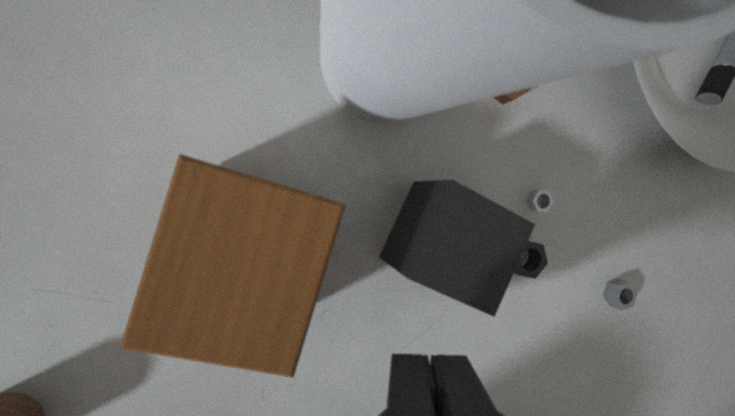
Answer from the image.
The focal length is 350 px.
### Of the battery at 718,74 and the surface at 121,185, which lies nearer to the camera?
the surface at 121,185

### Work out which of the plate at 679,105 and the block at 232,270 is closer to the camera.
the block

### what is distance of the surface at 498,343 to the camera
16.6 centimetres

